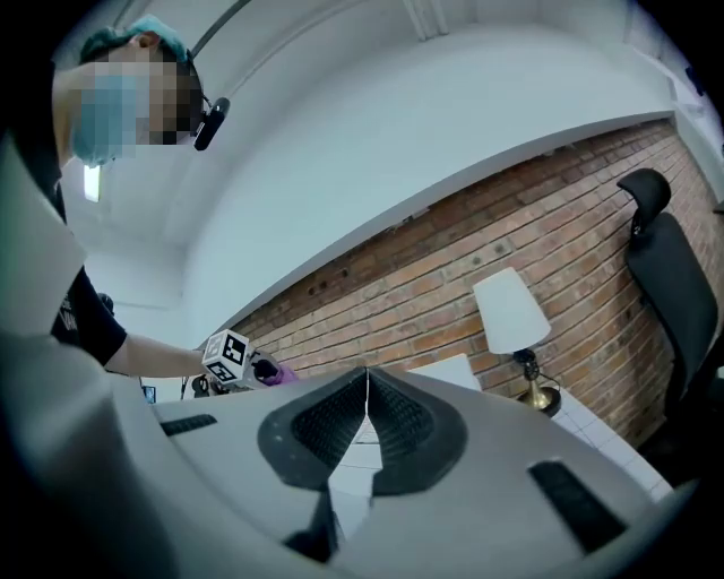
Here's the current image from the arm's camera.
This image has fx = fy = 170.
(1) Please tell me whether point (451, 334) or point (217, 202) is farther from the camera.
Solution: point (217, 202)
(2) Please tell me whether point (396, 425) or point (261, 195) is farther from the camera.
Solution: point (261, 195)
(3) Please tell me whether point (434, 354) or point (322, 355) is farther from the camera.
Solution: point (322, 355)
